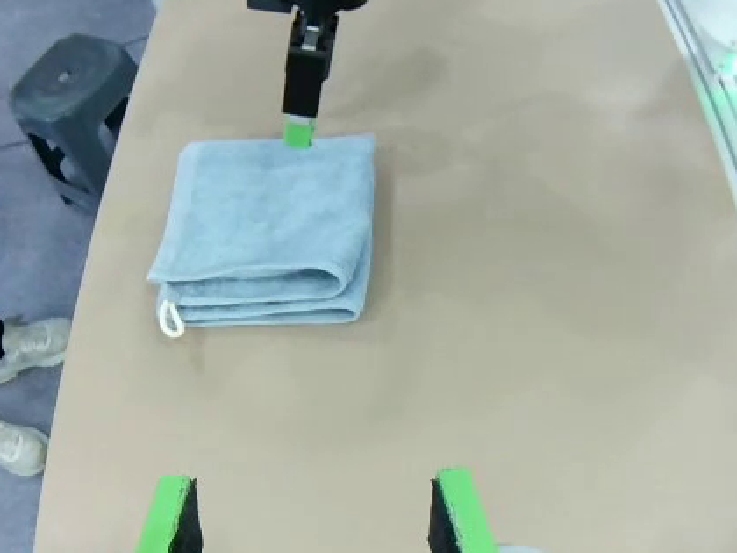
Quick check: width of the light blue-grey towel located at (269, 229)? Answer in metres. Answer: 0.177 m.
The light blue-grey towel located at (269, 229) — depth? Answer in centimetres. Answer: 53.0 cm.
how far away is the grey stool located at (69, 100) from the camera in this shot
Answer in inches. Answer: 51.4 in.
